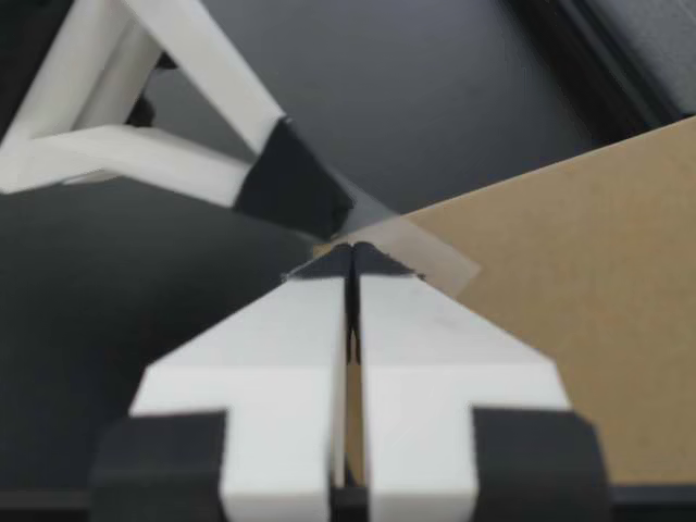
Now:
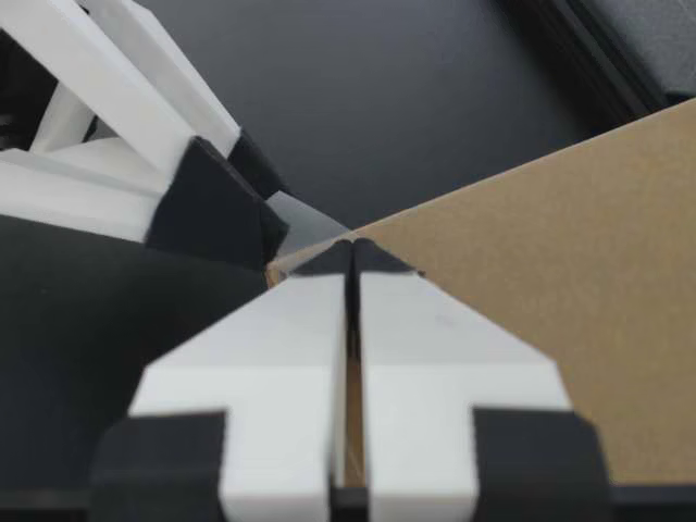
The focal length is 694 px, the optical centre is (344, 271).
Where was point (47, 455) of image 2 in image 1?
[83, 457]
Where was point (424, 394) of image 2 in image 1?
moved
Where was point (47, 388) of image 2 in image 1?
[85, 395]
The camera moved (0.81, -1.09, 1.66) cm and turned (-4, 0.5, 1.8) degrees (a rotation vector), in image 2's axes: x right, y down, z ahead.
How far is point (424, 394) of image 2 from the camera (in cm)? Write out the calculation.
In image 1: it moved, so can't triangulate
Estimated depth: about 6.4 cm
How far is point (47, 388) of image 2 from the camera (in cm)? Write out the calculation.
In image 1: (85, 395)
Lens distortion: small
With the camera's turn undone = (85, 395) rotated by (4, -0.5, -1.8) degrees = (84, 354)
Shift in x = 84 - 47 = 37 px
Pixels from centre = 84 - 344 = -260 px
Depth = (focal length * move right - pixels from centre * move ahead) / shift = (694 * 0.81 - (-260) * 1.66) / 37 = (562.14 - (-431.6)) / 37 = 993.74 / 37 = 26.9 cm
